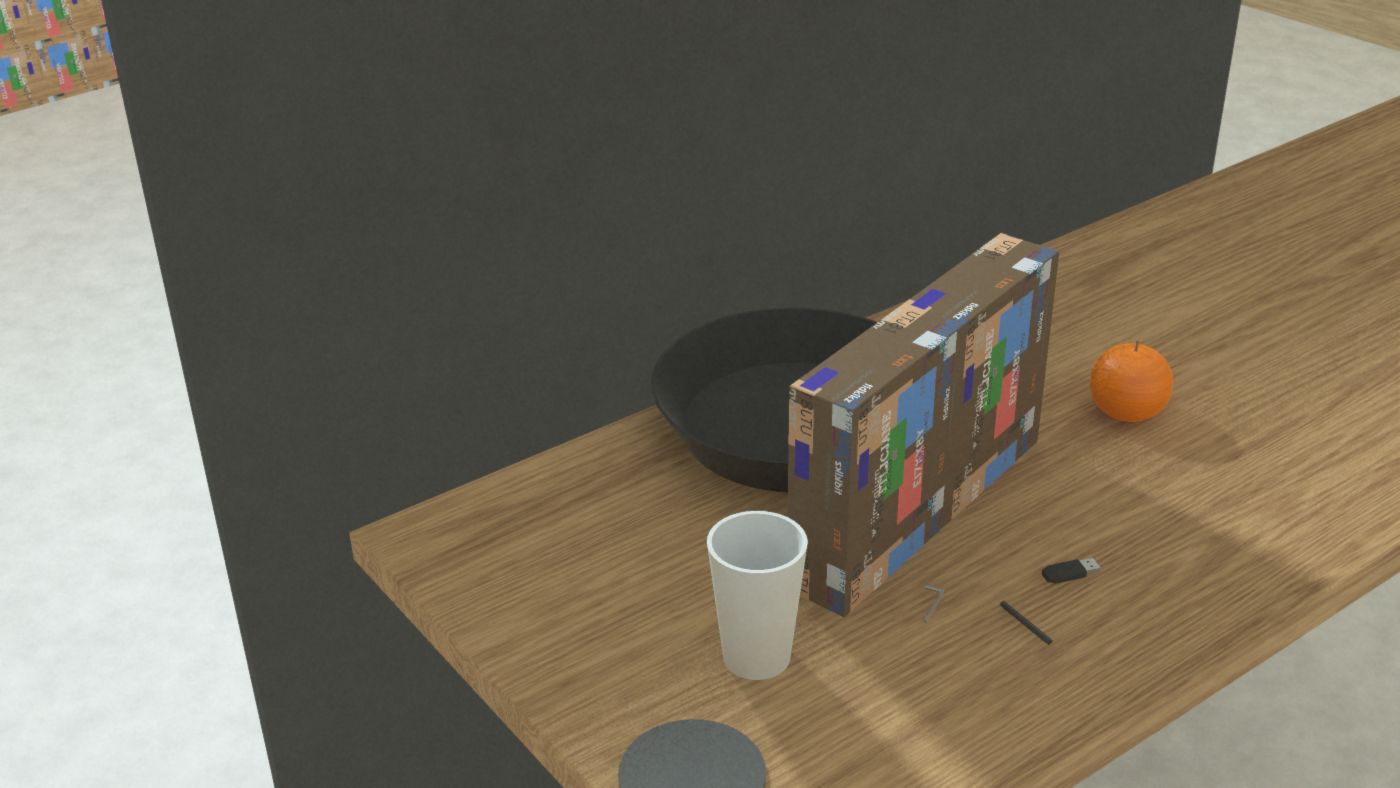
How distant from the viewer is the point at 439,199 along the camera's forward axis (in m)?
1.544

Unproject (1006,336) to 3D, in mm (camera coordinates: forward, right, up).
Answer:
(1237, 230, 43)

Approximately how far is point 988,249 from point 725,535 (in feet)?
1.078

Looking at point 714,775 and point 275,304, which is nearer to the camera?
point 714,775

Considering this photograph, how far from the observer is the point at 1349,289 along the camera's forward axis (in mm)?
1563

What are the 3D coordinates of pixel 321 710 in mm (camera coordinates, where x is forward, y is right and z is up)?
(1733, -398, -333)

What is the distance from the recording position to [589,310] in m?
1.718

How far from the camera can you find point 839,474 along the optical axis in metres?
1.115

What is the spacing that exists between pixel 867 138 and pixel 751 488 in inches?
26.55

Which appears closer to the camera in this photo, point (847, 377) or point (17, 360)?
point (847, 377)

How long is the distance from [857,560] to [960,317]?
189 millimetres

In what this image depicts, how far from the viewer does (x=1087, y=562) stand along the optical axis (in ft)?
3.991

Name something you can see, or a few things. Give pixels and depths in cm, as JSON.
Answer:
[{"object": "cup", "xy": [757, 594], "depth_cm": 107.4}, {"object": "box", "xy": [918, 418], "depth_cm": 116.3}]

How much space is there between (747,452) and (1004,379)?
220 millimetres

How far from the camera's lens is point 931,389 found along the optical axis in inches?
45.84

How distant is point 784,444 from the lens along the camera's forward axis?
4.444 feet

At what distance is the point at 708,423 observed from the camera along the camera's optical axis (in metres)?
1.382

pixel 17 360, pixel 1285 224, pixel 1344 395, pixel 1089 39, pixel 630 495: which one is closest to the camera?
pixel 630 495
